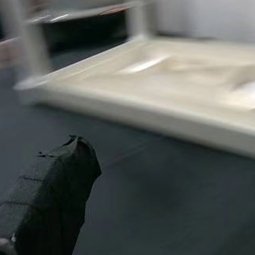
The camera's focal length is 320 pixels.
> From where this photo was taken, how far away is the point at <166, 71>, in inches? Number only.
23.5
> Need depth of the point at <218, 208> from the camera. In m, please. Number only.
0.310
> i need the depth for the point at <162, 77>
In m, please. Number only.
0.571
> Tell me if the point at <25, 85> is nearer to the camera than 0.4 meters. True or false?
false
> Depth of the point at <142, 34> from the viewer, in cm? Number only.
80.5
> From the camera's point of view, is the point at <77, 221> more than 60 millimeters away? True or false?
true
